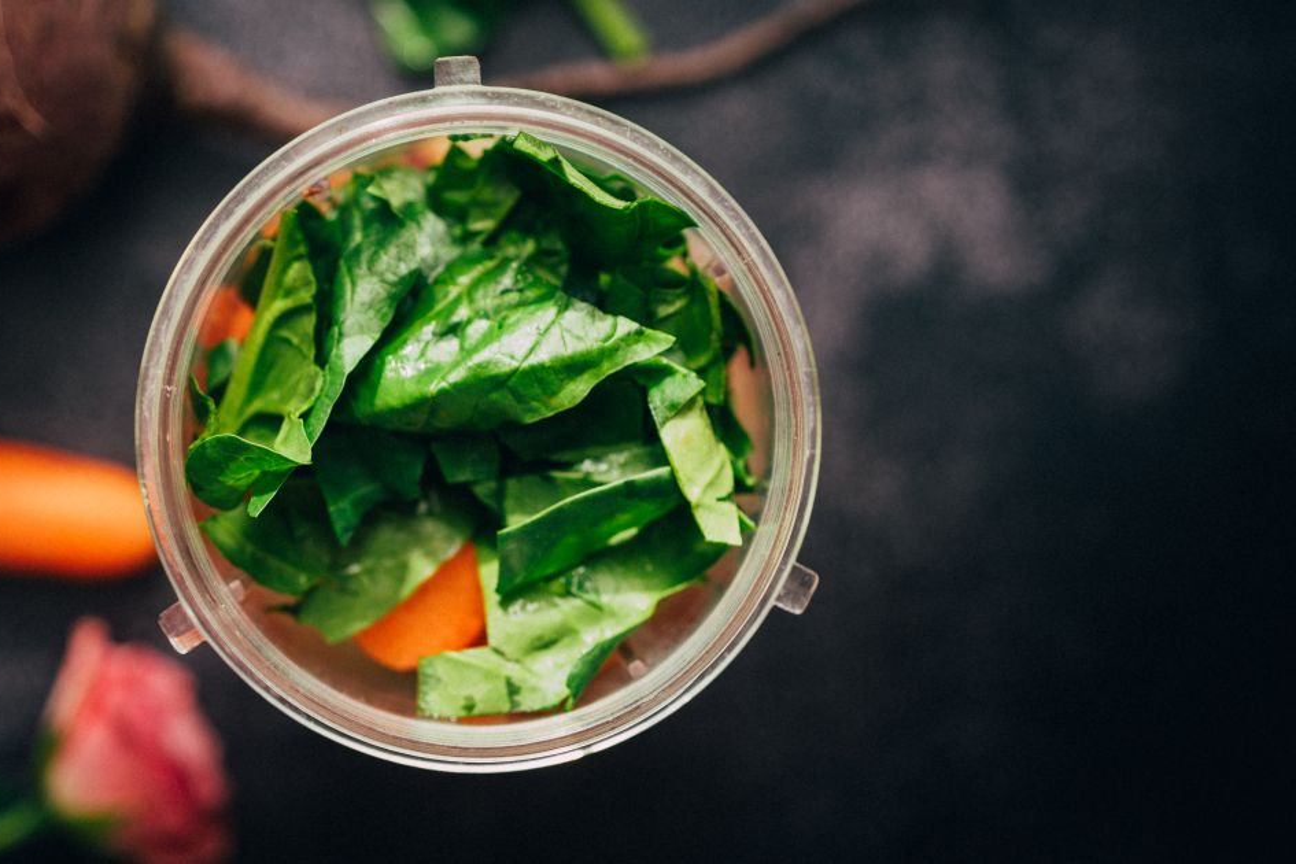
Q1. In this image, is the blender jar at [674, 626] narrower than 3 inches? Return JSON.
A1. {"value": false}

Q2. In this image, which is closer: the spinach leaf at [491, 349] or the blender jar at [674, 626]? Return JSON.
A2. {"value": "spinach leaf"}

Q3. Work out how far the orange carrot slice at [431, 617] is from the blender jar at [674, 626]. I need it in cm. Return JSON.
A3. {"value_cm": 4.0}

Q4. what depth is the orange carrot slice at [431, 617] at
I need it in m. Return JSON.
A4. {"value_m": 0.214}

